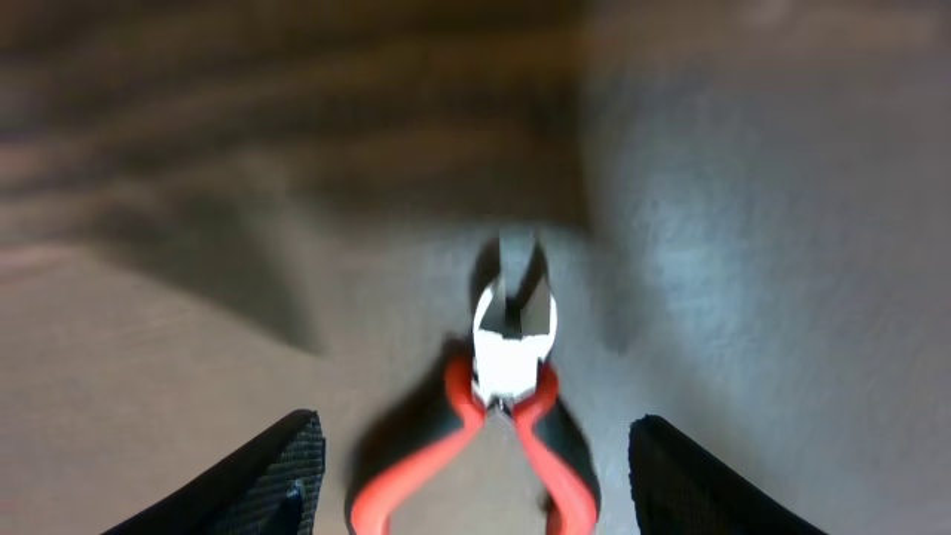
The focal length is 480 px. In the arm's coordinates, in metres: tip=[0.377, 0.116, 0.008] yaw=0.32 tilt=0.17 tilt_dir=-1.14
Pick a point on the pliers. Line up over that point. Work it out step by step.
Pliers: pixel (500, 381)
Where the gripper would land: (474, 397)
Gap right in the image ≈ 0.006 m
Gap up in the image ≈ 0.004 m
Image right, in the arm's axes = (cos(yaw), sin(yaw)) = (cos(0.32), sin(0.32)) = (0.949, 0.315)
Image up, in the arm's axes = (-sin(yaw), cos(yaw)) = (-0.315, 0.949)
Move = gap right × image right + gap up × image up = 0.006 × (0.949, 0.315) + 0.004 × (-0.315, 0.949) = (0.004, 0.006) m
New position = tip + move = (0.377, 0.116) + (0.004, 0.006) = (0.381, 0.122) m
Distance to move = √(0.004² + 0.006²) = 0.007 m
Lined up before the move (within 0.02 m)? 0.007 < 0.02, so yes
